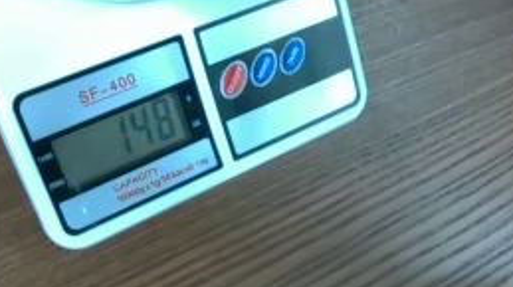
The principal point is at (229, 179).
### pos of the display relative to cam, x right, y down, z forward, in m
(-0.044, -0.012, 0.240)

